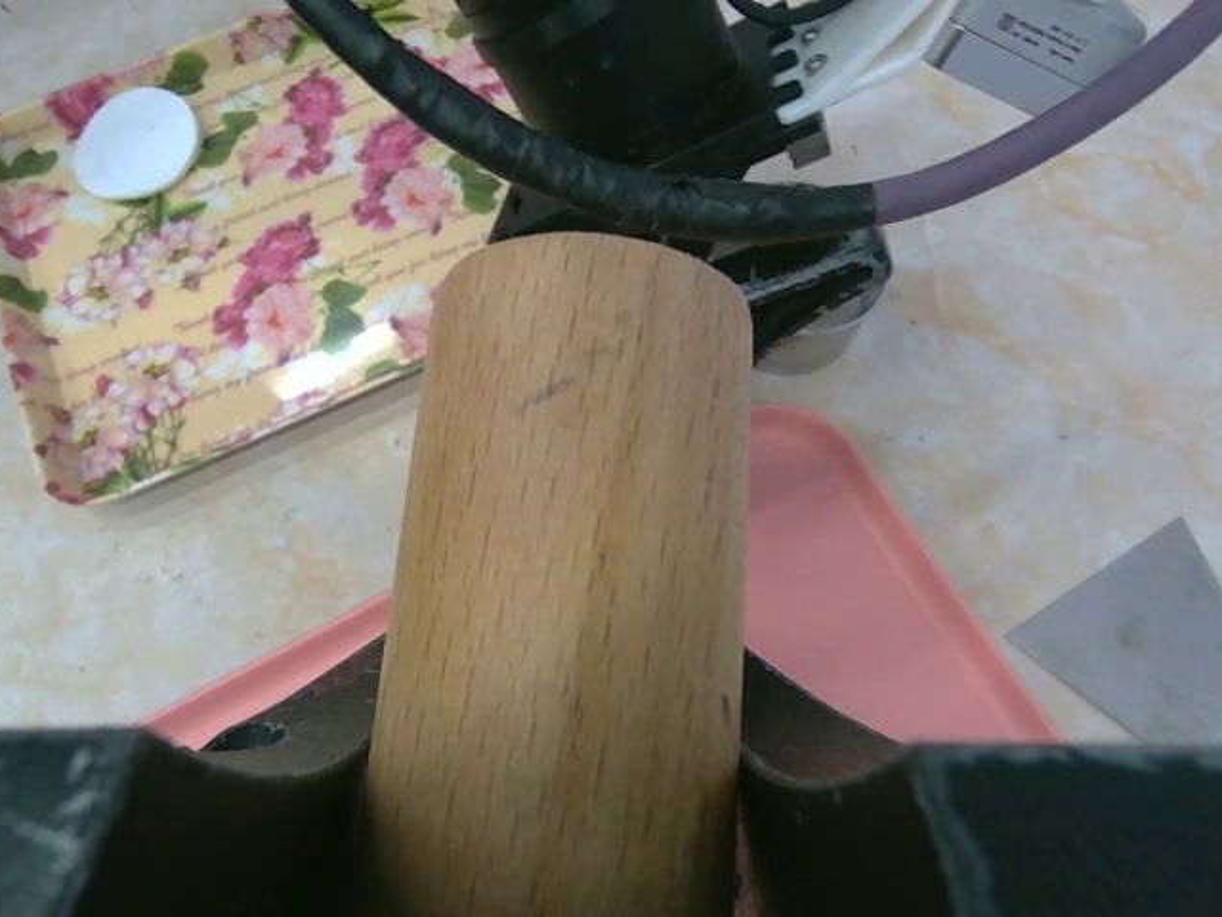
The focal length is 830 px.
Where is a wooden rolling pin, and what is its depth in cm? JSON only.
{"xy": [556, 707], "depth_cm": 6.6}
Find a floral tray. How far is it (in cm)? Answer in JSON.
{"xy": [214, 306], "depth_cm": 35.3}
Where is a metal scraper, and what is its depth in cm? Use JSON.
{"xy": [1140, 639], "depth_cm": 29.1}
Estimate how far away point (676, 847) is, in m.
0.067
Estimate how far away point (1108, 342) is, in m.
0.333
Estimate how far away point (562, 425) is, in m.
0.072
